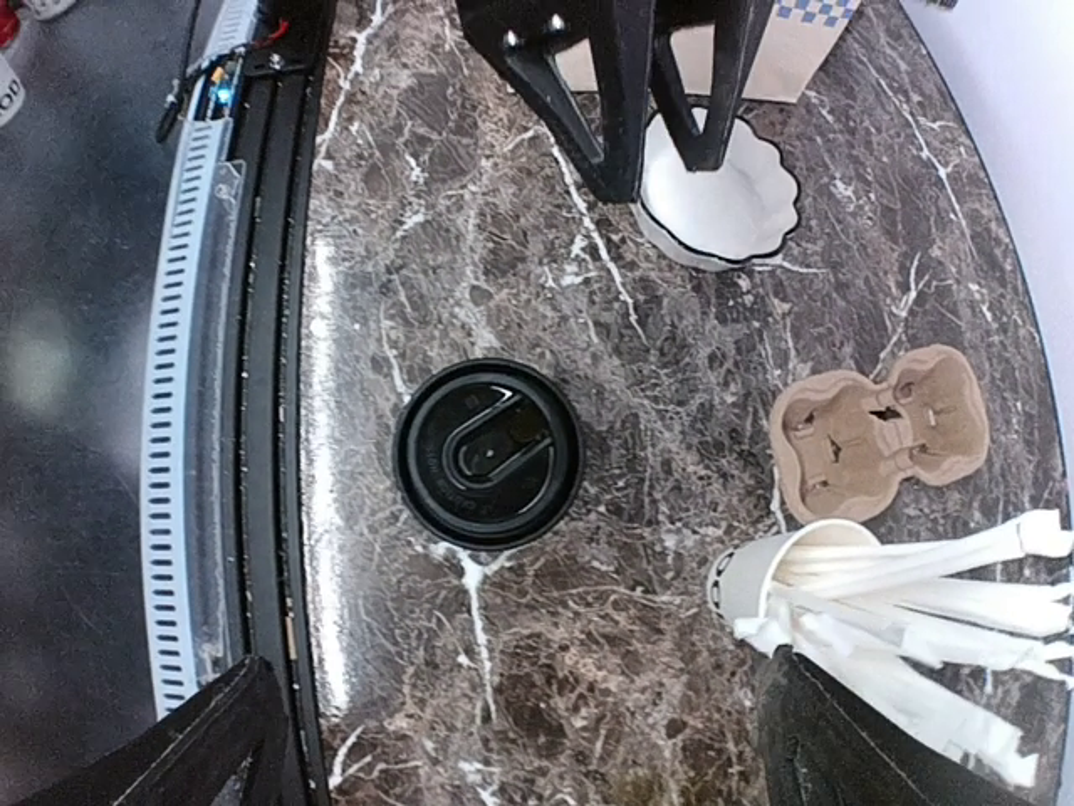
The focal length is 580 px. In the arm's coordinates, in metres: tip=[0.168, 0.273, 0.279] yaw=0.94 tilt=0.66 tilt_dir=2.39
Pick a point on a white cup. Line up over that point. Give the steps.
White cup: at (740, 575)
Going straight down, the gripper lands at: (486, 571)
Offset right in the image ≈ 0.142 m
Offset up in the image ≈ -0.003 m
Image right, in the arm's axes = (cos(yaw), sin(yaw)) = (cos(0.94), sin(0.94)) = (0.590, 0.808)
Image up, in the arm's axes = (-sin(yaw), cos(yaw)) = (-0.808, 0.590)
Move = offset right × image right + offset up × image up = 0.142 × (0.590, 0.808) + (-0.003) × (-0.808, 0.590) = (0.086, 0.113) m
Goal = tip + move = (0.168, 0.273) + (0.086, 0.113) = (0.254, 0.386) m
Distance to move = √(0.086² + 0.113²) = 0.142 m
Already lined up (within 0.02 m)? 0.142 ≥ 0.02, so no
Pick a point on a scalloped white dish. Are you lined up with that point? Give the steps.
Scalloped white dish: at (729, 217)
Going straight down, the gripper lands at: (486, 571)
Offset right in the image ≈ 0.183 m
Offset up in the image ≈ 0.256 m
Image right, in the arm's axes = (cos(yaw), sin(yaw)) = (cos(0.94), sin(0.94)) = (0.590, 0.808)
Image up, in the arm's axes = (-sin(yaw), cos(yaw)) = (-0.808, 0.590)
Move = offset right × image right + offset up × image up = 0.183 × (0.590, 0.808) + 0.256 × (-0.808, 0.590) = (-0.099, 0.299) m
Goal = tip + move = (0.168, 0.273) + (-0.099, 0.299) = (0.069, 0.572) m
Distance to move = √((-0.099)² + 0.299²) = 0.315 m
Lined up (within 0.02 m)? 0.315 ≥ 0.02, so no
